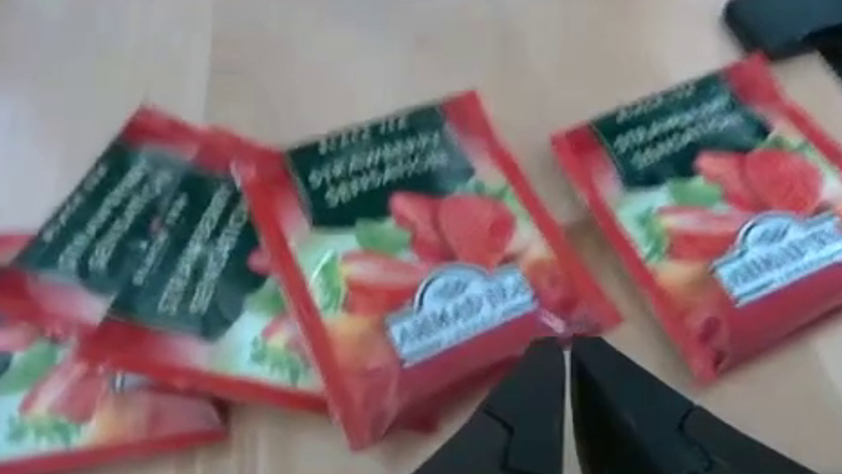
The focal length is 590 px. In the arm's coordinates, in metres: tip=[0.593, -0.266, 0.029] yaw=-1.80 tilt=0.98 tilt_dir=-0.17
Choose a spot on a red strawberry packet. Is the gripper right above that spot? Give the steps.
Red strawberry packet: pixel (759, 234)
Going straight down, the gripper lands at: (561, 394)
Gap right in the image: about 0.048 m
Gap up in the image: about 0.033 m
Image right, in the arm's axes = (cos(yaw), sin(yaw)) = (cos(-1.80), sin(-1.80)) = (-0.227, -0.974)
Image up, in the arm's axes = (-sin(yaw), cos(yaw)) = (0.974, -0.227)
Move = gap right * image right + gap up * image up = 0.048 * (-0.227, -0.974) + 0.033 * (0.974, -0.227) = (0.021, -0.054) m
Goal = tip + move = (0.593, -0.266) + (0.021, -0.054) = (0.614, -0.320) m
Length of the move = sqrt(0.021^2 + (-0.054)^2) = 0.058 m
Lined up (within 0.02 m)? 0.058 >= 0.02, so no
